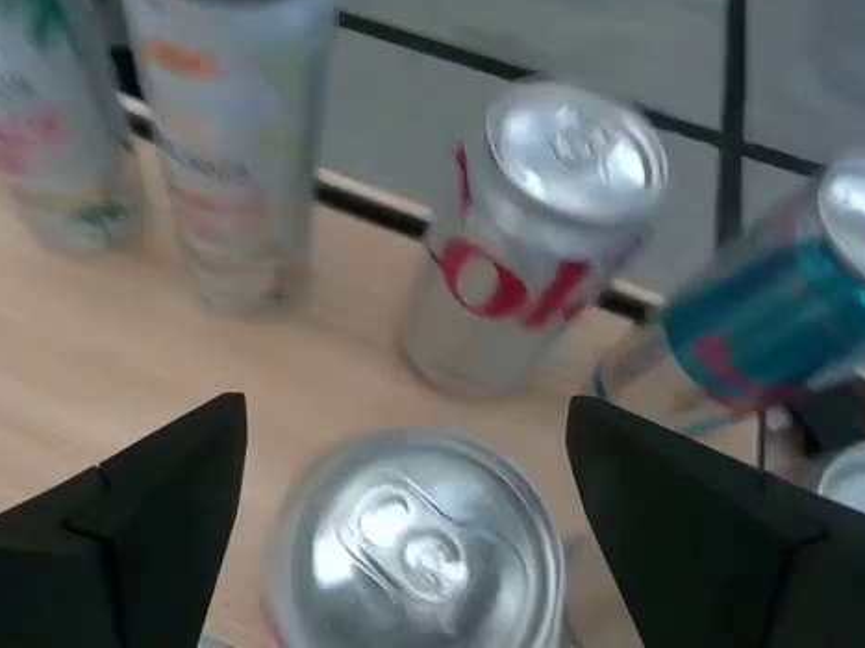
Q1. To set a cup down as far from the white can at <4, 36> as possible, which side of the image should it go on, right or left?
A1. right

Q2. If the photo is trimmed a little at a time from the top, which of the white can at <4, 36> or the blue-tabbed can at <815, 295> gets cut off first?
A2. the white can

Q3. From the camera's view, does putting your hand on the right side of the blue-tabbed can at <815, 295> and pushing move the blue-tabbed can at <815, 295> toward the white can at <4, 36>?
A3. yes

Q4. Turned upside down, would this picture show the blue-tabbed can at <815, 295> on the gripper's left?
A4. yes

